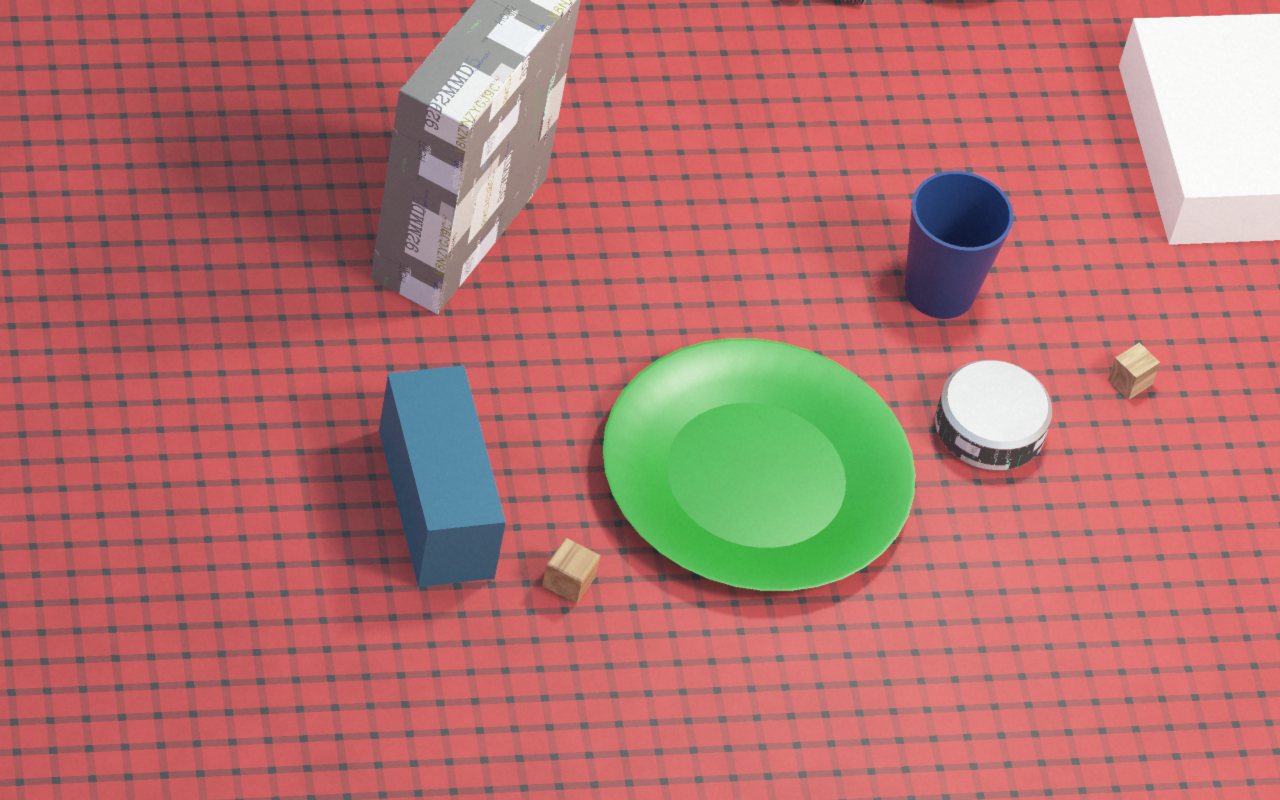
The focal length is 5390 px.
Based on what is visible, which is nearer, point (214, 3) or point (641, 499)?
point (641, 499)

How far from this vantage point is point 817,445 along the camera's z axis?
159.59 inches

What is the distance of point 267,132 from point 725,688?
605mm

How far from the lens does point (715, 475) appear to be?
13.199ft

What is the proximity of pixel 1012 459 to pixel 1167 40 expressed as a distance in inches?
16.71

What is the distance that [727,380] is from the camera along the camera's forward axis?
4.072 meters

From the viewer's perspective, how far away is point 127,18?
4.226m

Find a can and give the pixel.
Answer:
(993, 415)

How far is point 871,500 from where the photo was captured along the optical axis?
4.020 metres

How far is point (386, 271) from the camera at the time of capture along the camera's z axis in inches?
160.70

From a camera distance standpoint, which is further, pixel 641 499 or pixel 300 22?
pixel 300 22

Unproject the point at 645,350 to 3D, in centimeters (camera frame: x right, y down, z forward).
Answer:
(0.4, -3.8, 409.2)

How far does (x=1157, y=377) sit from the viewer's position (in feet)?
13.598

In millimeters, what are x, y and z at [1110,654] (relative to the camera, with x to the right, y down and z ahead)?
(347, 188, 3976)

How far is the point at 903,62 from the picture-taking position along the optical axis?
4.309 meters

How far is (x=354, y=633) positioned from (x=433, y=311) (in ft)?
1.008

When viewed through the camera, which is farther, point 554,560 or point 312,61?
point 312,61

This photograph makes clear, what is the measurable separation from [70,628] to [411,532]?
26.0cm
